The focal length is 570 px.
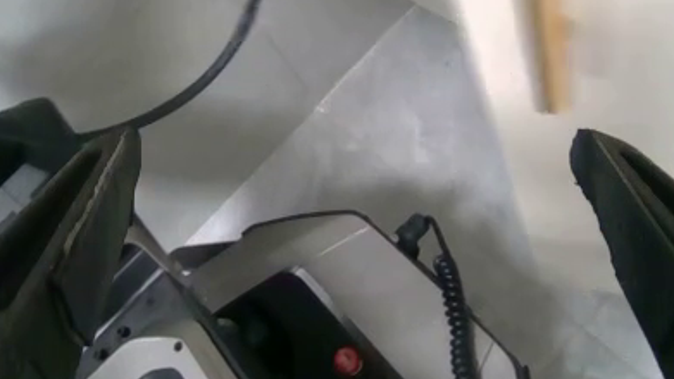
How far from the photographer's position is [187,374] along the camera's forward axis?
0.567 meters

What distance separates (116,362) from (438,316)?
429mm

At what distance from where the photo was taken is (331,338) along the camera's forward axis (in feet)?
2.586

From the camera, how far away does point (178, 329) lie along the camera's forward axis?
0.580m

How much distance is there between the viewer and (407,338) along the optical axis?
0.788 metres

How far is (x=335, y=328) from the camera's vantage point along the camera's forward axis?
0.792 meters

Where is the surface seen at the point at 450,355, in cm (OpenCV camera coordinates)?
(15.3, 22.3, 77.3)

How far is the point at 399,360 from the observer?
780mm

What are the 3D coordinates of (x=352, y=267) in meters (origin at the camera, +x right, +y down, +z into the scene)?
(0.023, 0.113, 0.824)

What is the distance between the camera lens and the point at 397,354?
0.782 meters

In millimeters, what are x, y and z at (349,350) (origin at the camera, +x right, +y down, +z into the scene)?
(17, 219, 779)

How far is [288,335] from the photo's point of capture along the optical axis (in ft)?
2.601

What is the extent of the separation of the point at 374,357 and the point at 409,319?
0.231ft

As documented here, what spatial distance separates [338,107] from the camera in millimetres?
1123
